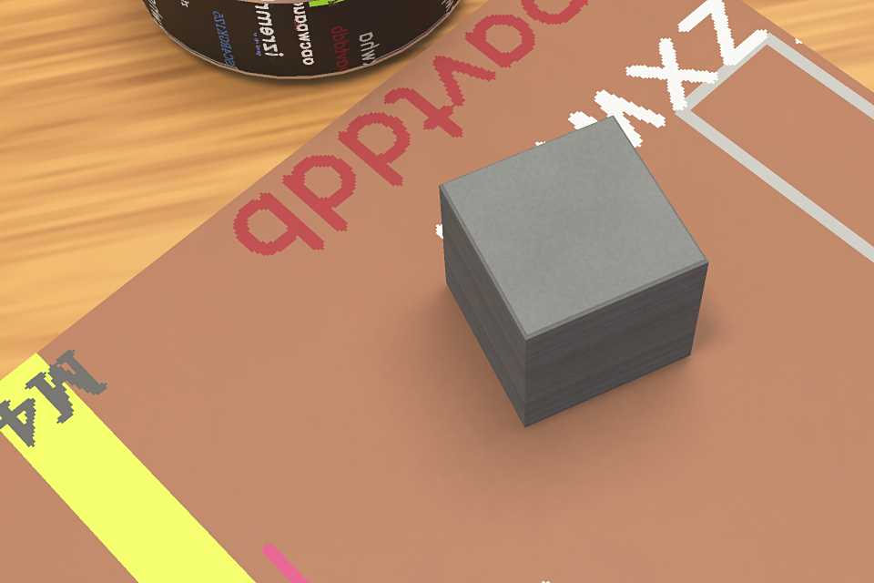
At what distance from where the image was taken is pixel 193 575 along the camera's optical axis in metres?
0.307

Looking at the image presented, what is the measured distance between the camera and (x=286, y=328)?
1.096 feet

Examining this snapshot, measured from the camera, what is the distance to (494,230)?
299mm

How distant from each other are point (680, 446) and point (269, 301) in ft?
0.301

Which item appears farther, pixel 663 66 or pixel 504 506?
pixel 663 66

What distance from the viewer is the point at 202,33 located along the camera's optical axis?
0.357 metres

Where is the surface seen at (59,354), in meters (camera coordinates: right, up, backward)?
(-0.079, -0.013, -0.333)

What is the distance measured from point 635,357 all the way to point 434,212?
0.060 meters

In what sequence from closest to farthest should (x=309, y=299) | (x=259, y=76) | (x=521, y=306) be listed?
(x=521, y=306), (x=309, y=299), (x=259, y=76)

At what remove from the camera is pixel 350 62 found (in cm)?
36.1

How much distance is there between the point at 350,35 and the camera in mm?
353

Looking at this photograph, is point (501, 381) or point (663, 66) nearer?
point (501, 381)

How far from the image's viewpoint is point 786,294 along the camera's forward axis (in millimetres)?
333

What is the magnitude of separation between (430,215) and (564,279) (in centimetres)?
6.1

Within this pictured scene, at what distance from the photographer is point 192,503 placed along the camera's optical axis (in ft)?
1.032

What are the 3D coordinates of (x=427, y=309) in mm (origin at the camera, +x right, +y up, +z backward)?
(-2, -4, -335)

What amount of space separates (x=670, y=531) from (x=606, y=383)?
3.2cm
